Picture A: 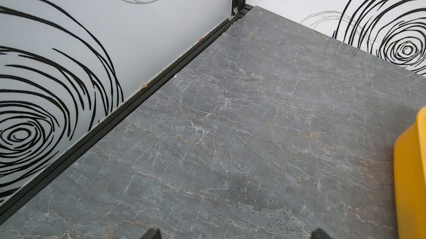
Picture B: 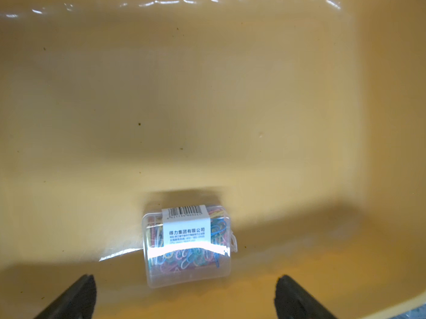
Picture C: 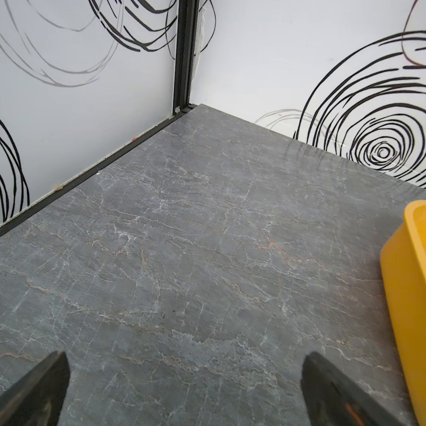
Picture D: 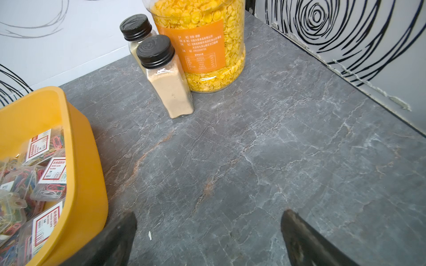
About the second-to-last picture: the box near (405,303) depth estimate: 22.8 cm
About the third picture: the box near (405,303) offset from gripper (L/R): right by 20.6 cm
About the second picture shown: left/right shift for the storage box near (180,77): left by 0.4 cm
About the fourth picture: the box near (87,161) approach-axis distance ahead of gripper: 8.9 cm
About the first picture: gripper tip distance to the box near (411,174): 25.5 cm
